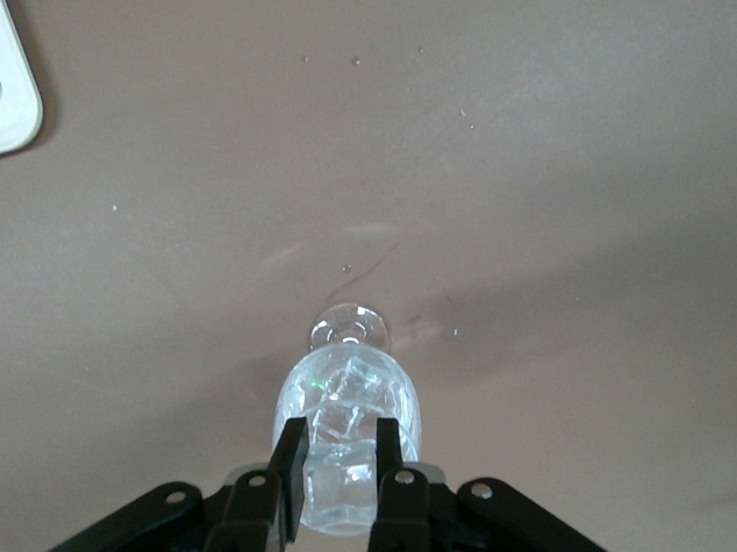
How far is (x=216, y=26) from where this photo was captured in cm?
34.6

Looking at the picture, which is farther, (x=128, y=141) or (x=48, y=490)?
(x=48, y=490)

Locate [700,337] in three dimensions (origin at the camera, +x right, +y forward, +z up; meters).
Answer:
(0.292, 0.390, -0.054)

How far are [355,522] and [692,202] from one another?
1.251ft

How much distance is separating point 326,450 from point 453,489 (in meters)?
0.30

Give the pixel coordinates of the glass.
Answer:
[346, 435]

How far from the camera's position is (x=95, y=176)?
36.0 cm

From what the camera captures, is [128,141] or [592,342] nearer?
[128,141]

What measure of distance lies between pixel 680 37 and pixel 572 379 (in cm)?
29.2

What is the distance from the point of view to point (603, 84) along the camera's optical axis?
358 mm

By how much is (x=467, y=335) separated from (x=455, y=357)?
0.87 inches

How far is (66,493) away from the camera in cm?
39.8

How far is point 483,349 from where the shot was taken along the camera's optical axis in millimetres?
387

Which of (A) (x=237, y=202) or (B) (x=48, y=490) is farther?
(B) (x=48, y=490)

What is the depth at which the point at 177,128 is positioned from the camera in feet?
1.17

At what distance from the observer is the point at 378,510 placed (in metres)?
0.10

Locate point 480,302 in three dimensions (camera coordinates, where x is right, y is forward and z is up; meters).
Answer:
(0.095, 0.381, -0.023)

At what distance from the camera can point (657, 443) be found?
40.3cm
